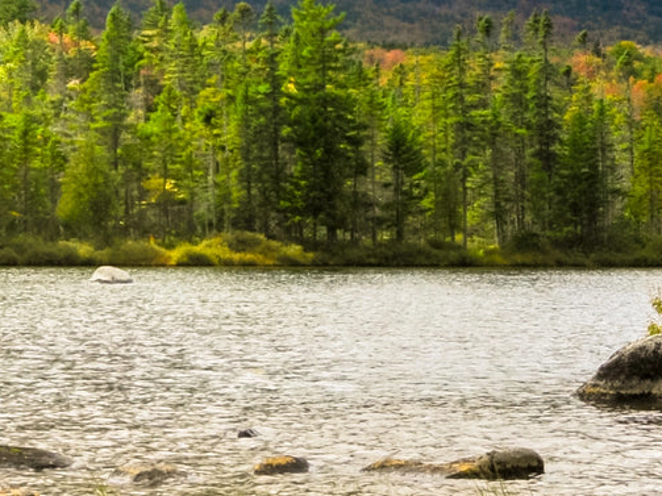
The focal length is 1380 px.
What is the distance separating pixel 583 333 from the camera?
130 ft

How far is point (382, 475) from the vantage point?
17.4m

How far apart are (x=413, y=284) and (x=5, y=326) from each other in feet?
101

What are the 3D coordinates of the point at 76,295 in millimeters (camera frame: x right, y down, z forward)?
(-10736, 2010, 57249)

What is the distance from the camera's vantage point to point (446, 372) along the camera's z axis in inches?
1163

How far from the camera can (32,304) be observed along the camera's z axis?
51.1 m

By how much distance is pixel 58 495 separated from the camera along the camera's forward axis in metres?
15.5

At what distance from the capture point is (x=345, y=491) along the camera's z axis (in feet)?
52.9

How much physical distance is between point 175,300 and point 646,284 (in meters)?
25.7

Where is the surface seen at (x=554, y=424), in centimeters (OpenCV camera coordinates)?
(336, 272, 2216)

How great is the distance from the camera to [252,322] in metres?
43.8

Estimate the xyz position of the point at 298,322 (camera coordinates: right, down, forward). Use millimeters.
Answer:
(-1154, 2369, 43951)

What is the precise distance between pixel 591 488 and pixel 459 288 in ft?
157

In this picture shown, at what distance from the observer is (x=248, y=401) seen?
24879 mm

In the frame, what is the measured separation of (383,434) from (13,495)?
7398mm

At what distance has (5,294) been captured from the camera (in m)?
57.5

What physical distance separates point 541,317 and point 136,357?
17351mm

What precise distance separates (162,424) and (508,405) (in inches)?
245
